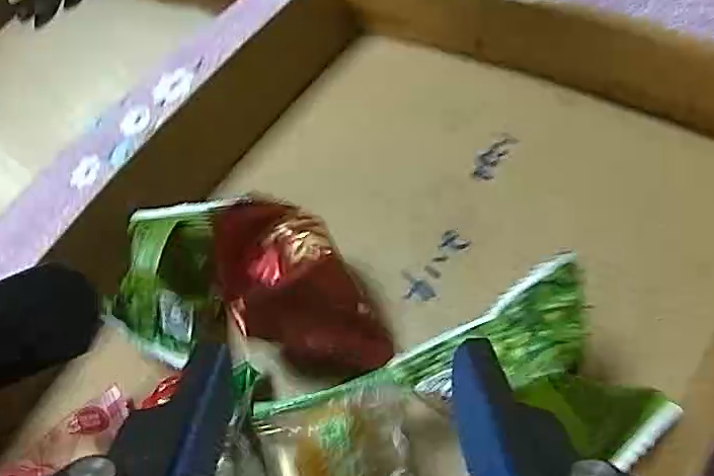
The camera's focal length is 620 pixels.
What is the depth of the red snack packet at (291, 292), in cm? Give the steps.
Actual size: about 3.7 cm
Edge pixels: (237, 326), (343, 261)
Size in the image = sqrt((343 - 237)^2 + (326 - 261)^2) = 124 px
Depth = focal length * actual size / size in the image = 620 * 3.7 / 124 = 18.5 cm
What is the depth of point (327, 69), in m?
0.275
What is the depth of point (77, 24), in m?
2.291
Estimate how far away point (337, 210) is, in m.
0.223
